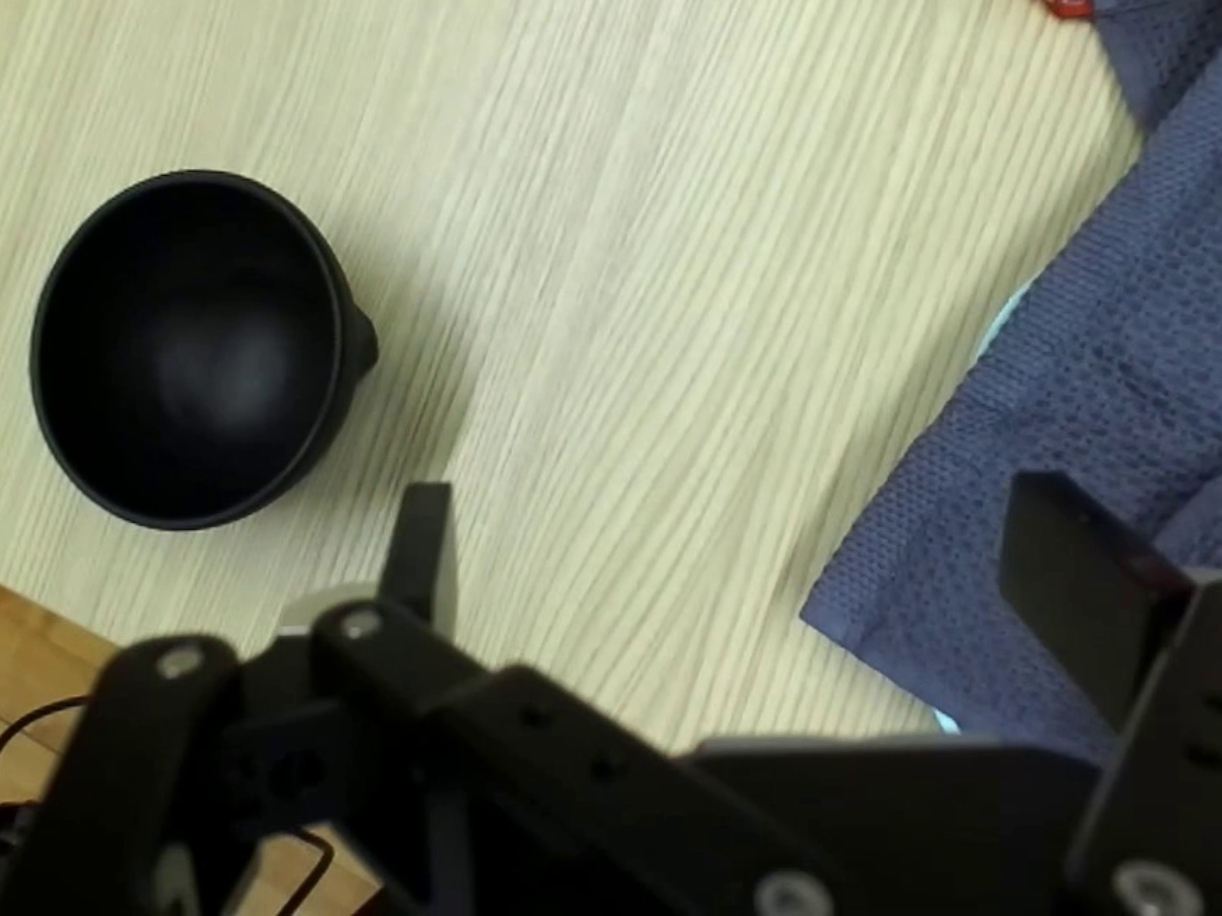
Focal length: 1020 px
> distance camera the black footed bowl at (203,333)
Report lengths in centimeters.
About 39.0 cm.
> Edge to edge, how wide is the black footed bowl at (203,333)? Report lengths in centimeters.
Roughly 12.3 cm.
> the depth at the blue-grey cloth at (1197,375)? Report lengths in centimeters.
I'd say 28.3 cm.
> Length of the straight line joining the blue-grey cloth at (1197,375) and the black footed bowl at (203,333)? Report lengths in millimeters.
329 mm
